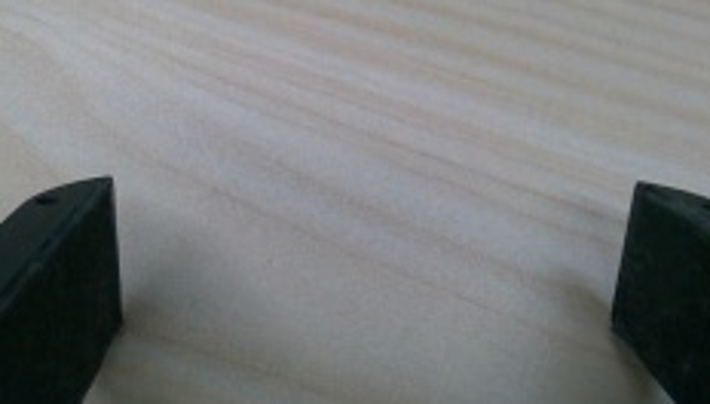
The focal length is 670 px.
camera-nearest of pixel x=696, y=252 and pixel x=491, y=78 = pixel x=696, y=252
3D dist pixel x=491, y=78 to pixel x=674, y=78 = 3.5 centimeters
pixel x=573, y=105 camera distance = 12.5 centimeters
